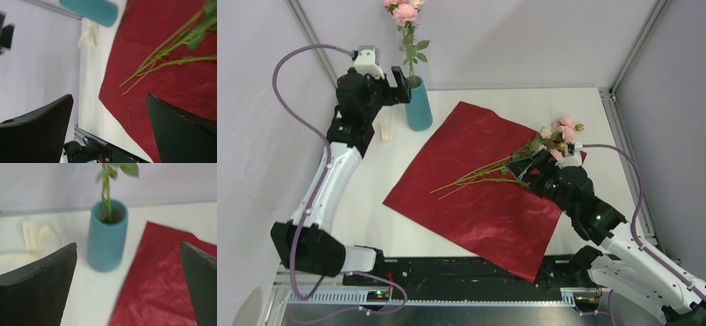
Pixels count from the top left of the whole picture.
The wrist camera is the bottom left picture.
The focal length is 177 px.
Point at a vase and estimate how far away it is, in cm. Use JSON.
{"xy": [106, 235], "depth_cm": 34.0}
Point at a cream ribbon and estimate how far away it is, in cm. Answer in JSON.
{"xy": [34, 235], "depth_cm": 50.7}
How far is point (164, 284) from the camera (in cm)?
49.0
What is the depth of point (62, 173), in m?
0.480
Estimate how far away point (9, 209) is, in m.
0.556
